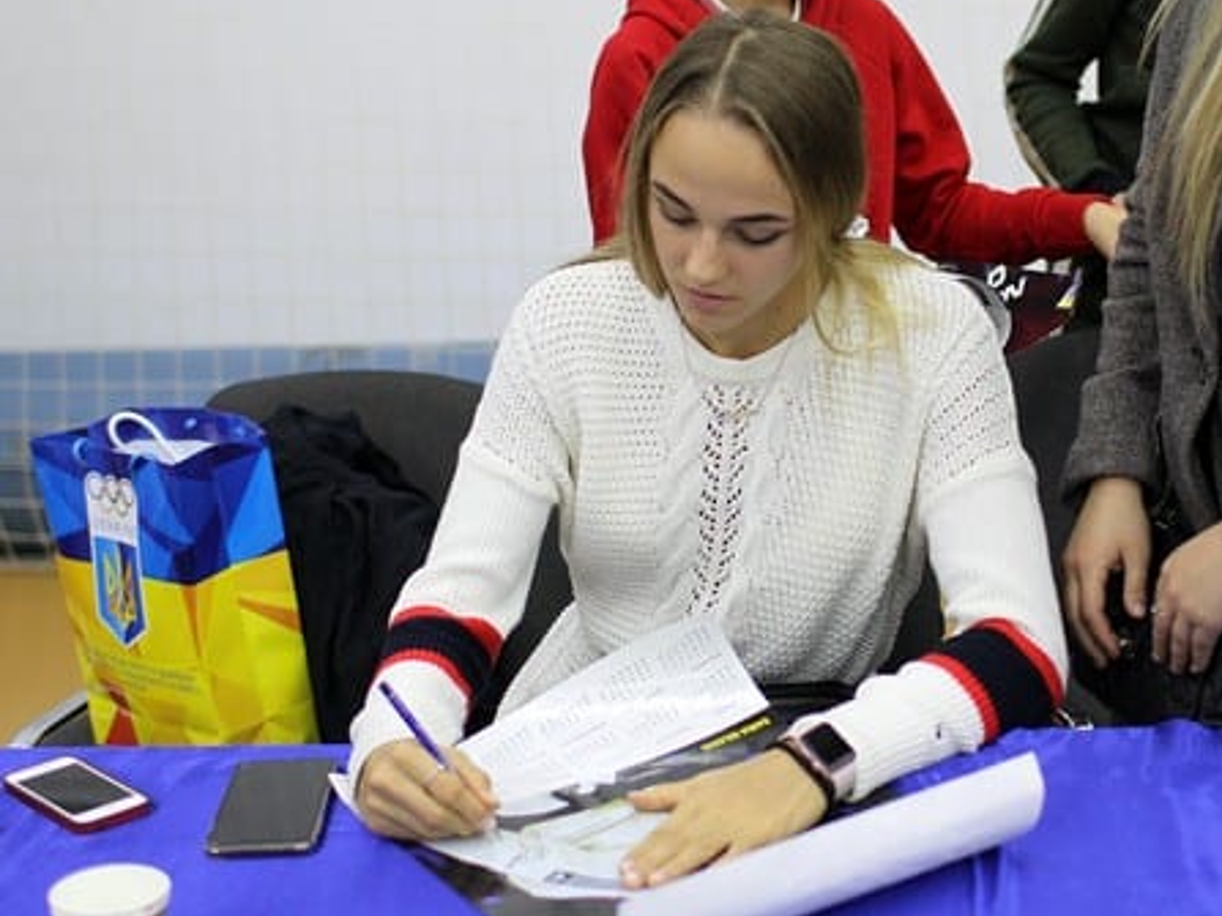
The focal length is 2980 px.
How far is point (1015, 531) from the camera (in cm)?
272.2
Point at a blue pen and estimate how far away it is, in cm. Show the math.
Pixel: (430, 747)
Opposite edges: (378, 682), (496, 827)
Apparent span = sqrt((496 - 378)^2 + (827 - 682)^2) = 187 px
Actual span ≈ 15.2 cm
Distance from the camera = focal length * actual span / apparent span = 2980 * 15.2 / 187 = 242.2 cm
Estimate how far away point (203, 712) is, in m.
3.057
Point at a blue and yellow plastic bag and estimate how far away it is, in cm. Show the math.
Pixel: (176, 578)
Opposite edges: (121, 411), (231, 742)
Apparent span = sqrt((231 - 121)^2 + (742 - 411)^2) = 349 px
Actual span ≈ 35.8 cm
Distance from the camera = focal length * actual span / apparent span = 2980 * 35.8 / 349 = 305.7 cm
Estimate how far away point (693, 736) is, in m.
2.490
